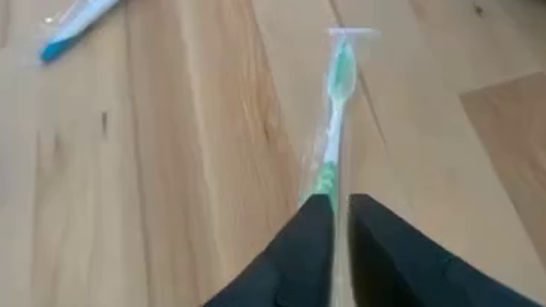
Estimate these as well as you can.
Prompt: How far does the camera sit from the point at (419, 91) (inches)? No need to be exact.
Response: 10 inches.

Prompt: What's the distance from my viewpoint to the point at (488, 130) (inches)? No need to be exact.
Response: 9 inches.

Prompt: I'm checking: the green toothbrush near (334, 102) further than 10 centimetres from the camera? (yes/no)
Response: Yes.

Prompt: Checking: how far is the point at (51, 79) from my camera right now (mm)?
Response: 290 millimetres.

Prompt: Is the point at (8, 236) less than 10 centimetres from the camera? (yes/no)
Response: No.

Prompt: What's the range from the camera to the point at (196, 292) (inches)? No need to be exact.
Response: 9 inches.

